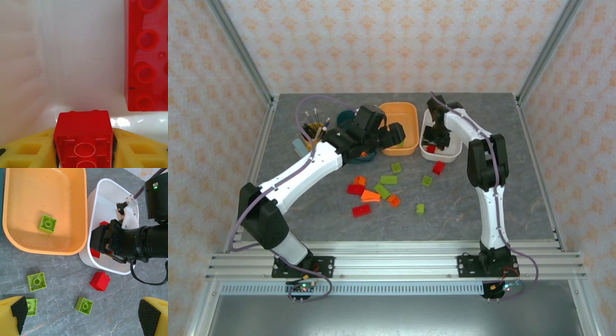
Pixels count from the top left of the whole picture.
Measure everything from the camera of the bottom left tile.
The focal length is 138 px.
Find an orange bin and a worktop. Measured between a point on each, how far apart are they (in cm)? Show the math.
Orange bin: pixel (76, 213), depth ≈ 34.1 cm
Worktop: pixel (62, 273), depth ≈ 32.8 cm
Gap in the image plane ≈ 14.9 cm
Depth gap = 34.1 − 32.8 = 1.3 cm
Total distance = √(gap in the image plane² + depth gap²) = √(14.9² + 1.3²) = 15.0 cm
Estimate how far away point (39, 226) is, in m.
0.299
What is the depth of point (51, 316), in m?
0.300
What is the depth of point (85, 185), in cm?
32.0
